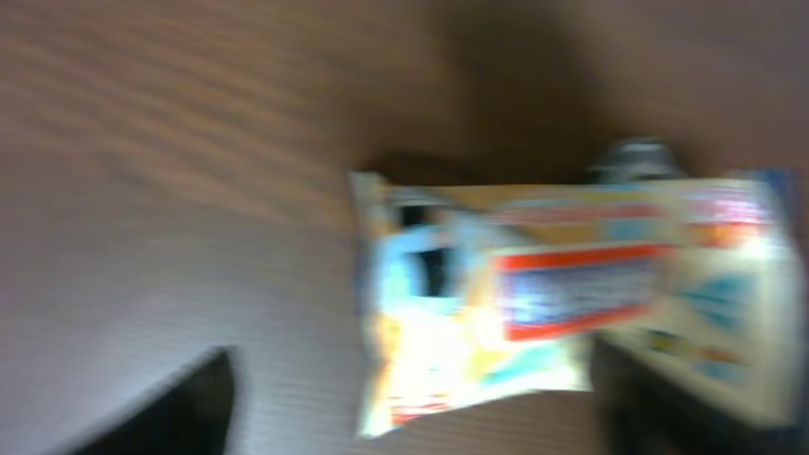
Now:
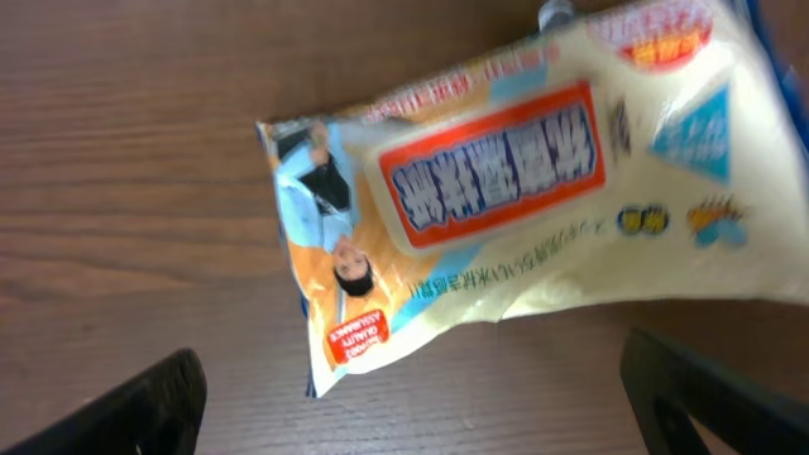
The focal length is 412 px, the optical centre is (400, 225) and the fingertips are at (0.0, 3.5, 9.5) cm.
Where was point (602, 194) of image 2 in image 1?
[643, 319]
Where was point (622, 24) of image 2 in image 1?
[699, 203]
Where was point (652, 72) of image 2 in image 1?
[705, 245]
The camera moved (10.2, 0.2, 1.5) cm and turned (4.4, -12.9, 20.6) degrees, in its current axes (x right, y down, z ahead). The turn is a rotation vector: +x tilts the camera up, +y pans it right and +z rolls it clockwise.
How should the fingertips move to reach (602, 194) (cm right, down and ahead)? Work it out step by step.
In image 1: (643, 319)
Lens distortion: small
Without the rotation = (643, 319) rotated by (-4.4, 12.9, -20.6) degrees = (823, 243)
Shift in x = 823 − 602 = 221 px
Pixels from centre = 823 − 400 = 423 px
Depth = (focal length × move right − pixels from centre × move ahead) ÷ shift = (412 × 10.2 − 423 × 1.5) ÷ 221 = (4202.4 − 634.5) ÷ 221 = 3567.9 ÷ 221 = 16.1 cm
Right of the camera = (x − centre x) × depth ÷ focal length = (602 − 400) × 16.1 ÷ 412 = 7.9 cm
Down from the camera = (y − centre y) × depth ÷ focal length = (194 − 225) × 16.1 ÷ 412 = -1.2 cm
From the fingertips = (right, down, depth) − fingertips = (7.9, -1.2, 16.1) − (0.0, 3.5, 9.5) = (7.9, -4.7, 6.6) cm
Between the fingers? no
